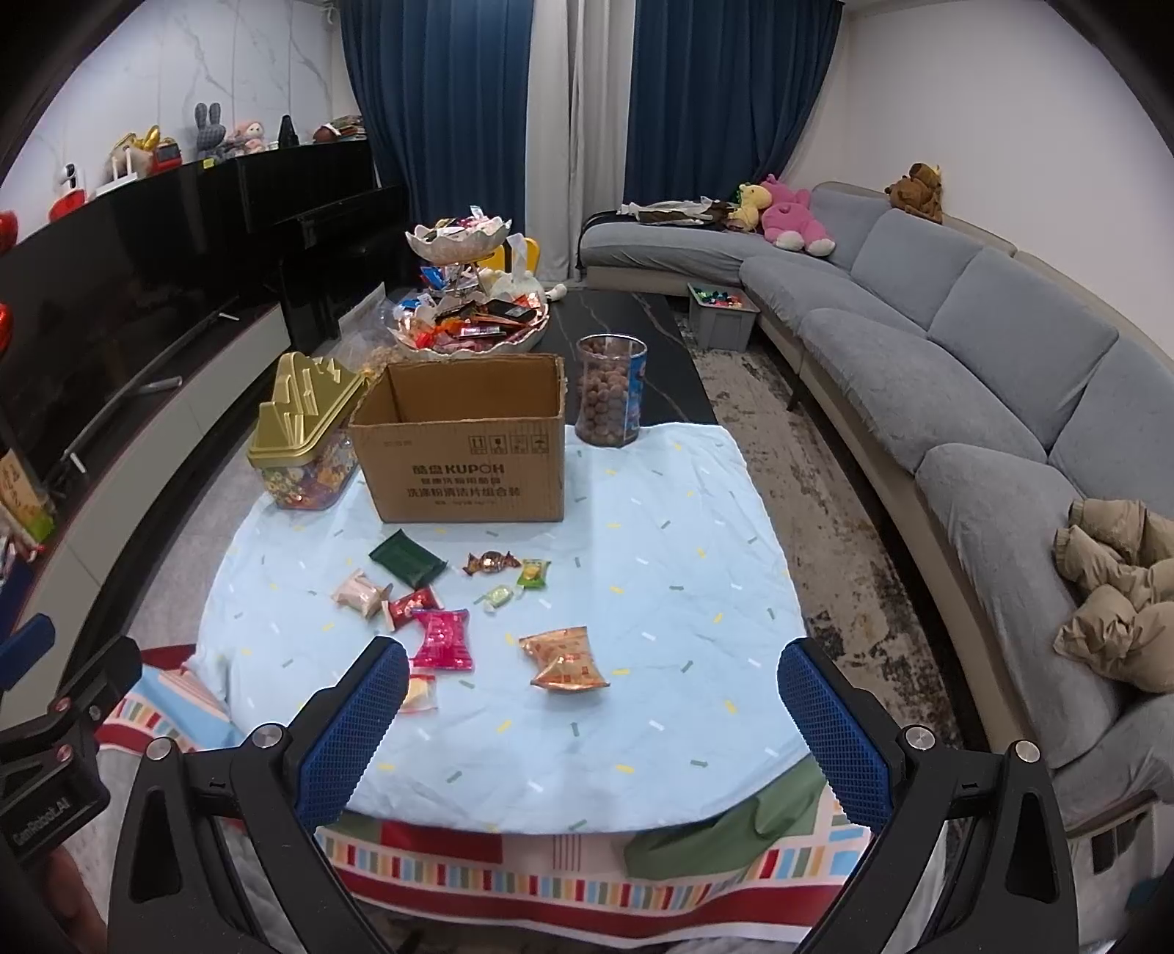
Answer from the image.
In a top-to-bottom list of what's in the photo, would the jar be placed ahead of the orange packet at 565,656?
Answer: yes
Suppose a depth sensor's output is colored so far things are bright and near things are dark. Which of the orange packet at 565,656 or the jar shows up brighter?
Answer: the jar
